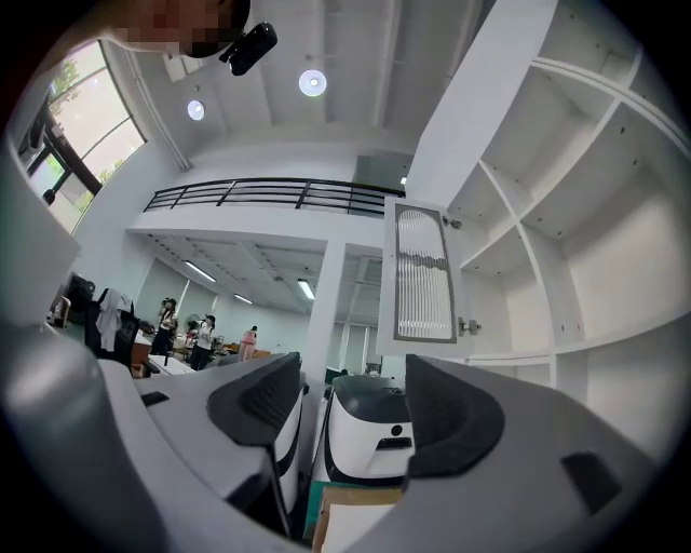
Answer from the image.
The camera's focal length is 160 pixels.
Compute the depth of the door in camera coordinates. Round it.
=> 0.5 meters
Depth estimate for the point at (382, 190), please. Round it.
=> 2.5 meters
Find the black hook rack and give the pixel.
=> This photo doesn't show any black hook rack.
